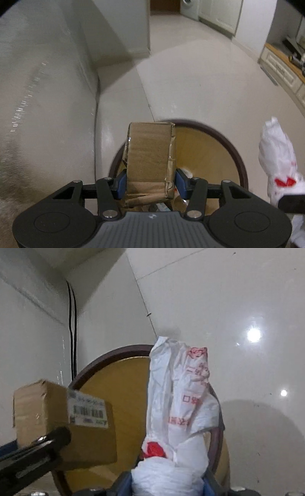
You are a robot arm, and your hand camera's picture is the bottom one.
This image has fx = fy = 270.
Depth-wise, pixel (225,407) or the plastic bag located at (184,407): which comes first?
The plastic bag located at (184,407) is nearer.
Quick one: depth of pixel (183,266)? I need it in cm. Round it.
The depth is 79 cm.
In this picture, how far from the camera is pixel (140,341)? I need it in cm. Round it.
Estimated at 72 cm.
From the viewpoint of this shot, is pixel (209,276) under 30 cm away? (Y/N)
N
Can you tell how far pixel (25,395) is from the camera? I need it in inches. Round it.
Somewhere near 10 in.
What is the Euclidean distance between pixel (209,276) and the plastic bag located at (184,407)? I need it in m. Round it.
Roughly 0.68 m in a straight line.
